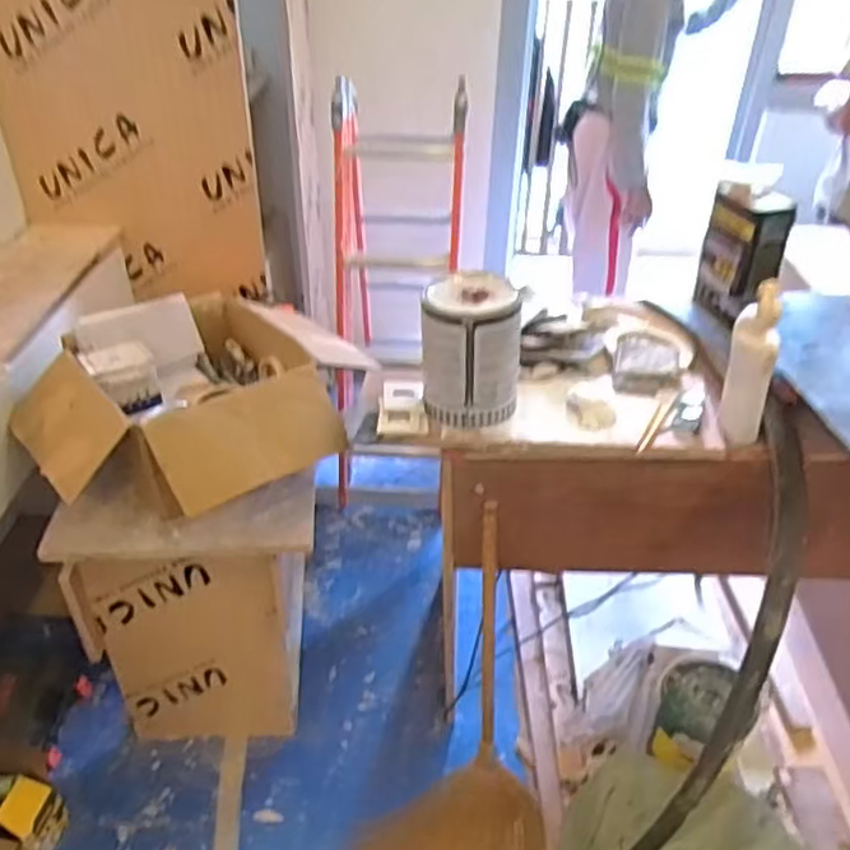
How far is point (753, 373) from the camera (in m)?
1.18
